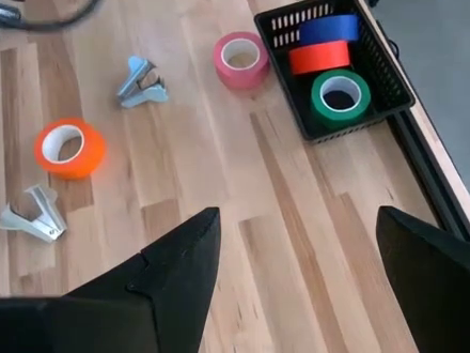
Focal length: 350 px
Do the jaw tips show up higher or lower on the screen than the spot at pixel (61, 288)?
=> Higher
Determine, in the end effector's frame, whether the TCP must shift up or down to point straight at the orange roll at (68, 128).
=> Down
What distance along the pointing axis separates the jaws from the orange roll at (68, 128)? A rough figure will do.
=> ~25 cm
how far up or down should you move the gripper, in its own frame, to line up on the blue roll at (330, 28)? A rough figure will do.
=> 6 cm up
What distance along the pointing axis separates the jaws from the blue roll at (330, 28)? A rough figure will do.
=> ~27 cm
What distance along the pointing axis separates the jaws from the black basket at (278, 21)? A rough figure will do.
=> ~31 cm
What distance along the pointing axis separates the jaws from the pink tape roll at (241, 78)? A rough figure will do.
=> ~29 cm
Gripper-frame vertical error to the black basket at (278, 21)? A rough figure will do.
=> 7 cm up
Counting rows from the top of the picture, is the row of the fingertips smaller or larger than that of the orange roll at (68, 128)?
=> Larger
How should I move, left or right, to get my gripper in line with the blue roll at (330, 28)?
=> Right
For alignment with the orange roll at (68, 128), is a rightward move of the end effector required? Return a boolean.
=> False
